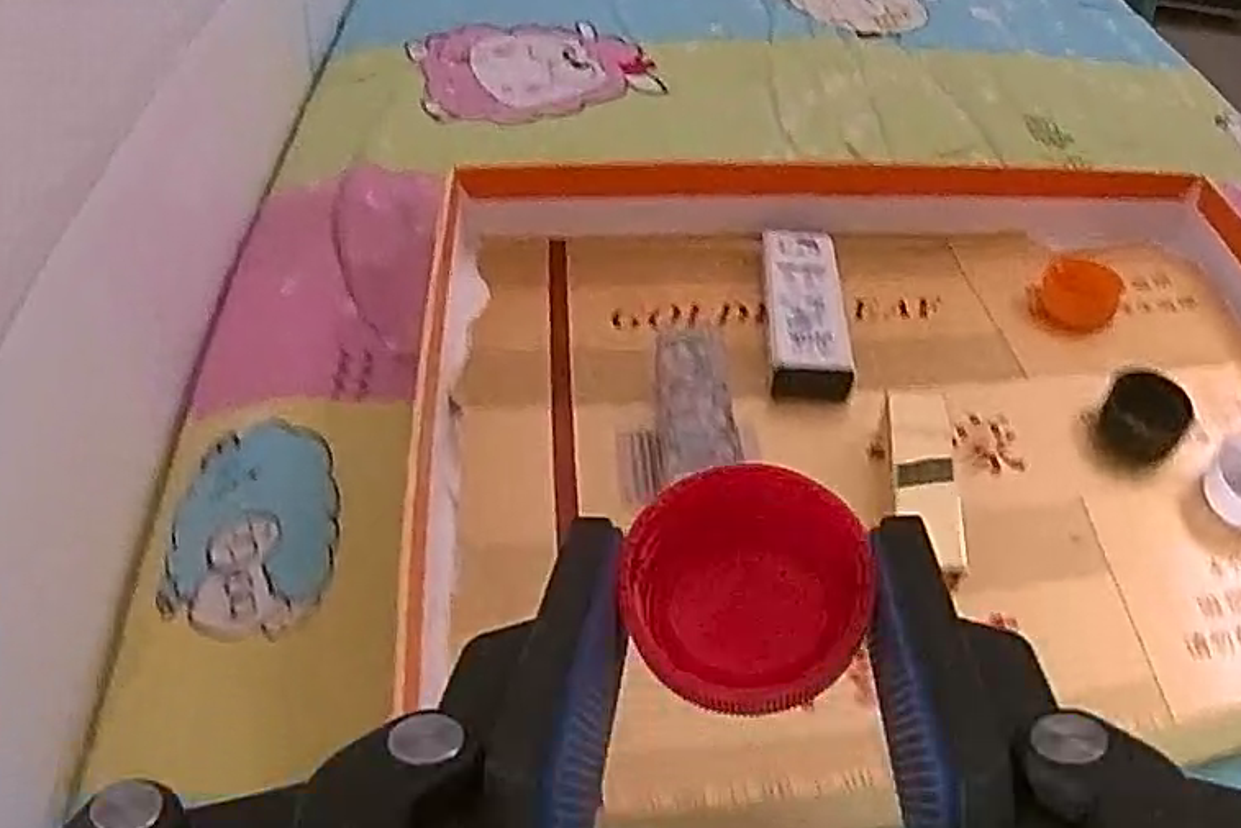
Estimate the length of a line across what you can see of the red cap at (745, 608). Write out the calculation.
Actual size ~ 3.1 cm
Endpoints: (745, 463), (745, 715)
Size in pixels = 715 - 463 = 252 px
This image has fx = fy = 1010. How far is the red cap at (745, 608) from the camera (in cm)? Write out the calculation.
Distance = focal length * actual size / size in pixels = 1010 * 3.1 / 252 = 12.4 cm
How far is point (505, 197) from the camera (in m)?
0.345
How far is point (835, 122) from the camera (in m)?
0.453
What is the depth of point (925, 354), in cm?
32.8
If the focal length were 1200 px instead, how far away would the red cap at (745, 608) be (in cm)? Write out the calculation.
Distance = focal length * actual size / size in pixels = 1200 * 3.1 / 252 = 14.8 cm
